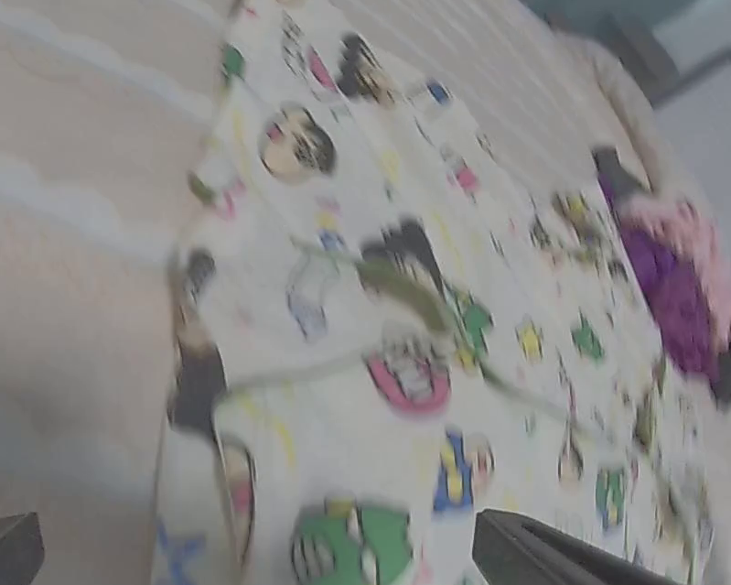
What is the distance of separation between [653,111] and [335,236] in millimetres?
1762

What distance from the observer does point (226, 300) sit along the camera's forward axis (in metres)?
0.16

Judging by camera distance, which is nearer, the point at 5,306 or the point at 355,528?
the point at 5,306

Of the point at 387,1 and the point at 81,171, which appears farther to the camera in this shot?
the point at 387,1

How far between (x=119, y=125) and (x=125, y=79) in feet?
0.09

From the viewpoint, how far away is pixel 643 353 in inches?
18.74

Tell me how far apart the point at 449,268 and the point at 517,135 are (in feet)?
0.97

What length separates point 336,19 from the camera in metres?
0.28

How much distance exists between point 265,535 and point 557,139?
627 millimetres

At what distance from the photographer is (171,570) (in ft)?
0.35

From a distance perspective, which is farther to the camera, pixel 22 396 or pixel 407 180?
pixel 407 180

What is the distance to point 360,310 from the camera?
0.20 m

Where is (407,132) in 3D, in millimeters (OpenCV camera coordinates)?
(28, -99, 294)

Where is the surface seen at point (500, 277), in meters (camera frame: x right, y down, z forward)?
(0.084, -0.009, 0.298)

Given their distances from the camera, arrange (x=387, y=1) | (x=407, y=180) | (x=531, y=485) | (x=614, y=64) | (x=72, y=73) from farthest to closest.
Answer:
(x=614, y=64)
(x=387, y=1)
(x=407, y=180)
(x=531, y=485)
(x=72, y=73)

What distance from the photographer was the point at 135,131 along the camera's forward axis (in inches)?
6.35

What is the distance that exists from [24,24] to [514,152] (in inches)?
16.50

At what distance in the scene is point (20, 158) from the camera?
124 millimetres

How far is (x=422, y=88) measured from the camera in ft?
1.07

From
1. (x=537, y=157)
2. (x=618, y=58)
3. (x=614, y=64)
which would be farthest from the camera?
(x=618, y=58)

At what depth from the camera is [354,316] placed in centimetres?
19.3

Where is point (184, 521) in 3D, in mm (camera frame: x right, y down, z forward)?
(-48, 64, 117)

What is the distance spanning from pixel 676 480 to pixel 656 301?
0.21 m
